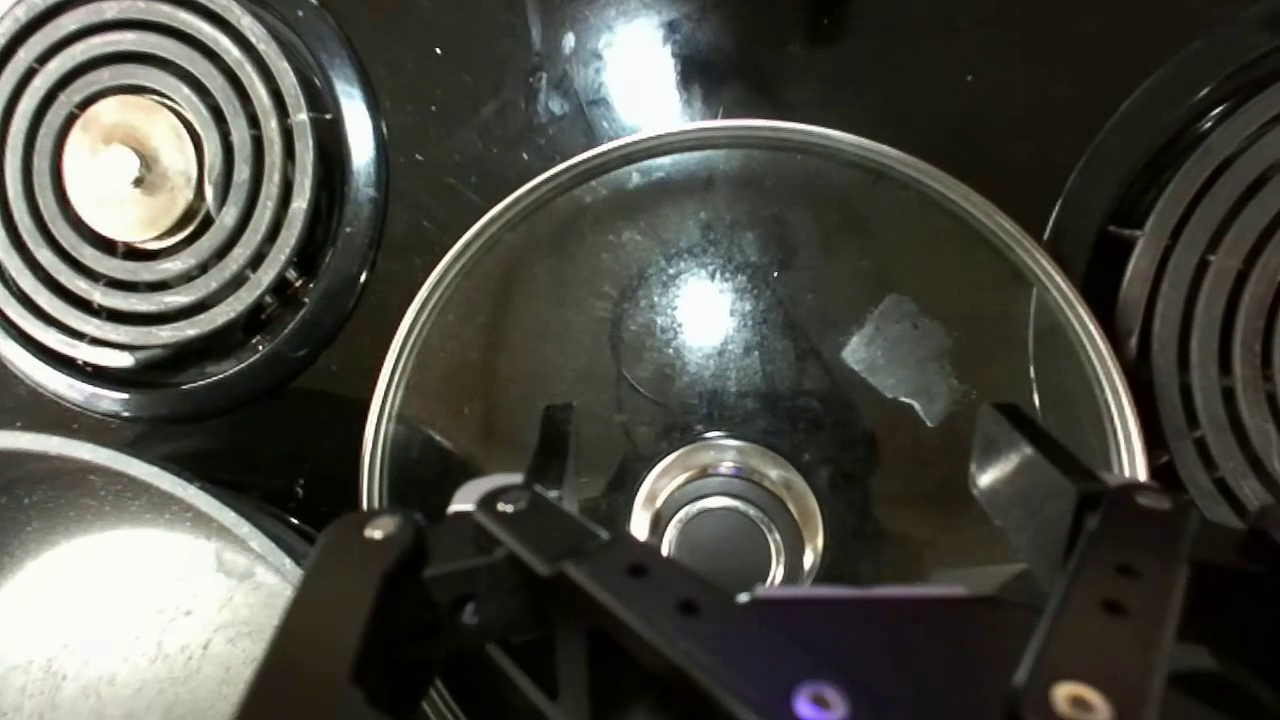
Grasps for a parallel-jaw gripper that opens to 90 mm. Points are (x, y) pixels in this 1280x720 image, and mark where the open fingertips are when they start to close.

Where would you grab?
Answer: [[843, 446], [984, 273]]

